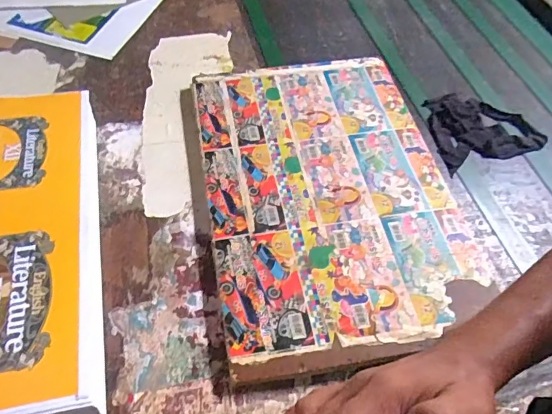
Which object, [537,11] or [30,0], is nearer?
[30,0]

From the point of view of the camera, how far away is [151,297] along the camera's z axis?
0.561 meters

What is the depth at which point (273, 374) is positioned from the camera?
0.497 meters

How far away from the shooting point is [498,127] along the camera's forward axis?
920 millimetres

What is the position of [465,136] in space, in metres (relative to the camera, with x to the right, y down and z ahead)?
(0.361, -0.134, 0.900)

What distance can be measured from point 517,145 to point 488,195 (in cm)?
14.6

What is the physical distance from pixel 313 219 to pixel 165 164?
9.36 inches

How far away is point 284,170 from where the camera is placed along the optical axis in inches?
26.13

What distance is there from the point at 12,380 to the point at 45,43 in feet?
2.147

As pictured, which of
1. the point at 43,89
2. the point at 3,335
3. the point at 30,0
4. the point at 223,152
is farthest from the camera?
the point at 30,0

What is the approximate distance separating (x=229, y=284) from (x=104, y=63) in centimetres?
51.1

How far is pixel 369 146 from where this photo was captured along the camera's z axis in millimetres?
700

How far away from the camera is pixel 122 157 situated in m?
0.689

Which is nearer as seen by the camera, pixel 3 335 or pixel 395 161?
pixel 3 335

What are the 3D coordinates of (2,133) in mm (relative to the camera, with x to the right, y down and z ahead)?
(-371, -100, 613)

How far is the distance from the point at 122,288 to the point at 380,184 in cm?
37.4

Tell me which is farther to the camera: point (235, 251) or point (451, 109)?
point (451, 109)

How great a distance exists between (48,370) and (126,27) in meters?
0.676

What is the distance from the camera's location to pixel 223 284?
1.825ft

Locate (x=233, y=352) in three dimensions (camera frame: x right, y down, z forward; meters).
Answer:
(-0.047, 0.161, 0.510)

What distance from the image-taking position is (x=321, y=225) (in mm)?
614

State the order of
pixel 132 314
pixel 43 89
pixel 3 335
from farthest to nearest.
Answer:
1. pixel 43 89
2. pixel 132 314
3. pixel 3 335

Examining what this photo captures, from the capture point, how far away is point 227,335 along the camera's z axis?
20.52 inches
